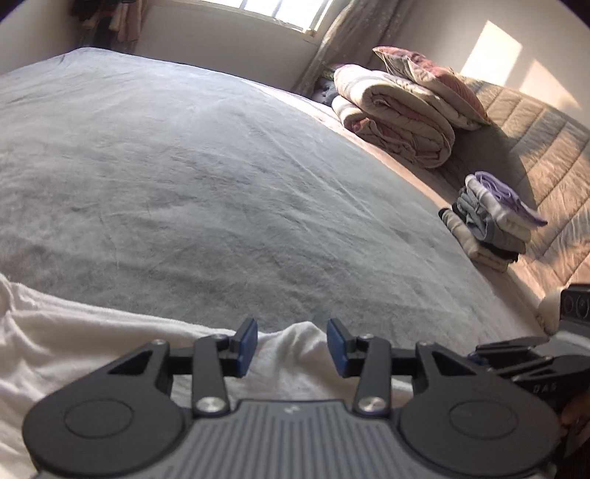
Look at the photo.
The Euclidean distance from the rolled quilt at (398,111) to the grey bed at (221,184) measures 93 centimeters.
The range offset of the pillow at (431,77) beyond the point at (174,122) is 41 centimeters.
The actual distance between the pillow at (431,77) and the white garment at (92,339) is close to 125 centimeters.
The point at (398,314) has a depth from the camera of 27 centimeters.
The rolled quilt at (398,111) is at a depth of 92 centimeters.
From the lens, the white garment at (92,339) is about 12 centimeters away.
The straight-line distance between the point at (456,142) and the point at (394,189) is 83 centimeters.
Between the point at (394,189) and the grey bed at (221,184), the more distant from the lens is the point at (394,189).
